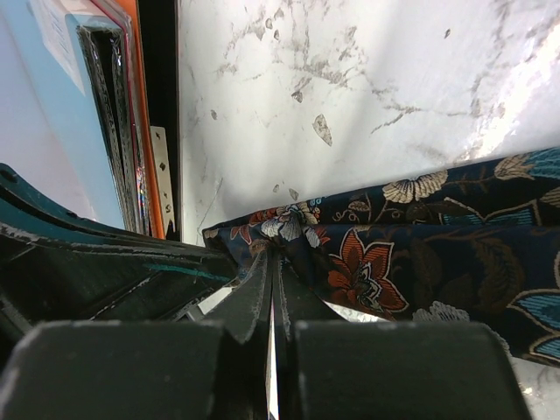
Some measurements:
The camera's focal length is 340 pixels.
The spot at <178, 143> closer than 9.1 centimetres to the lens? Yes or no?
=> no
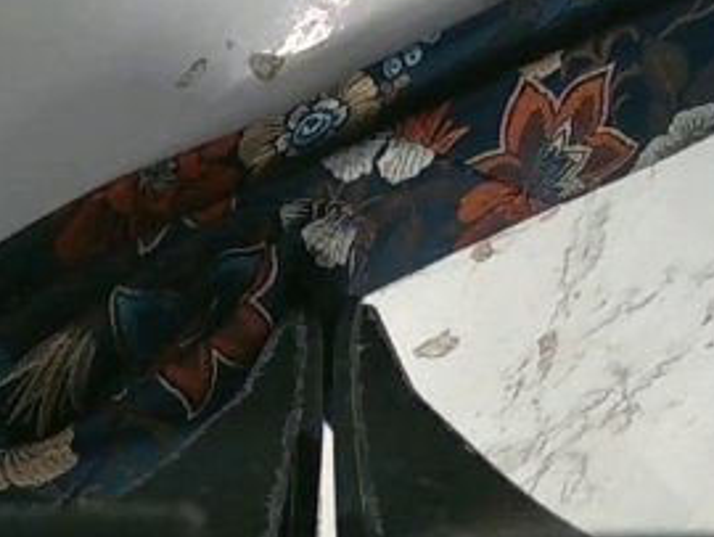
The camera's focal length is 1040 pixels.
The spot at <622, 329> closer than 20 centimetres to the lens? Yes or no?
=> no
